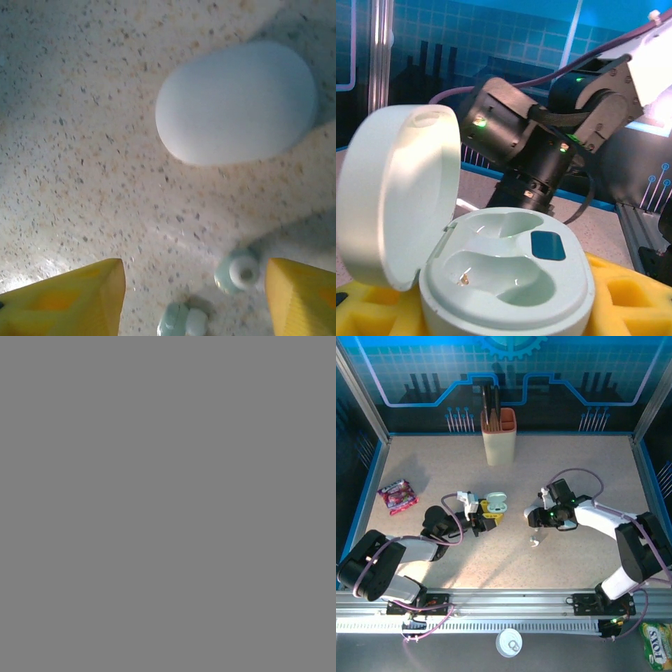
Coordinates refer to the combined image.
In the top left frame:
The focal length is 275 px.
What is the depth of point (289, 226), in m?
0.12
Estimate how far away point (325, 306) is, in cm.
6.2
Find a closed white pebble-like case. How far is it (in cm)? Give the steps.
Position in the image: (237, 101)
Endpoints: (157, 126), (315, 85)
Apparent span = √((315 - 157)² + (126 - 85)²) = 163 px
True span ≈ 5.8 cm
Distance = focal length · true span / apparent span = 275 · 5.8 / 163 = 9.8 cm
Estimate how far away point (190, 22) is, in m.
0.12
